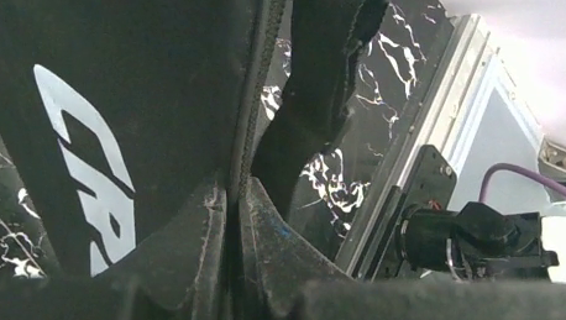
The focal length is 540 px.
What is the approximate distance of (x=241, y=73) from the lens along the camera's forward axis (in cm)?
11.4

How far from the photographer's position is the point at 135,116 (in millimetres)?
148

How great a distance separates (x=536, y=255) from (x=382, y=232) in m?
0.143

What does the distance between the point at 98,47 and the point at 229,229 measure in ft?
0.240

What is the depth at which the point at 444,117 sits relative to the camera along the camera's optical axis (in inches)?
24.77

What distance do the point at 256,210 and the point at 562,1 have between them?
2.008 feet

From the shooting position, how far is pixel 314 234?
0.492 meters

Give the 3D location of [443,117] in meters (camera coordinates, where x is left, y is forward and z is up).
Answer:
(-0.181, 0.627, 0.049)

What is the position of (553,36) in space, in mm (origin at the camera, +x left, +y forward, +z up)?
(-320, 652, 148)

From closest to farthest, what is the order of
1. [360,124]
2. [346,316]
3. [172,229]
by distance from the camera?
1. [346,316]
2. [172,229]
3. [360,124]

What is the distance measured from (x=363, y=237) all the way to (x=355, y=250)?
0.016 meters

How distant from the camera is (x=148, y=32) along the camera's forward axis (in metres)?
0.129

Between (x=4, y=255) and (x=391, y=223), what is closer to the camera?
(x=4, y=255)

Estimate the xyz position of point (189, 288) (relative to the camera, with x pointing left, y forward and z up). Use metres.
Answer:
(0.013, 0.072, -0.017)

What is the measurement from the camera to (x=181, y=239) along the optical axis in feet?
0.313

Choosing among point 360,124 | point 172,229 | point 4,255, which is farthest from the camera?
point 360,124

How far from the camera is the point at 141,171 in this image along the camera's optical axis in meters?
0.158

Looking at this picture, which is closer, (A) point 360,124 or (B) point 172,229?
(B) point 172,229

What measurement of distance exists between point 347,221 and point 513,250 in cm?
14.2

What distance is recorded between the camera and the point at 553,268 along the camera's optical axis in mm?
451

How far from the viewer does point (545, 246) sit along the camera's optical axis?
457 millimetres

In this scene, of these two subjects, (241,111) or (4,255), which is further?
(4,255)

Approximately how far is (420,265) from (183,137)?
0.466 m
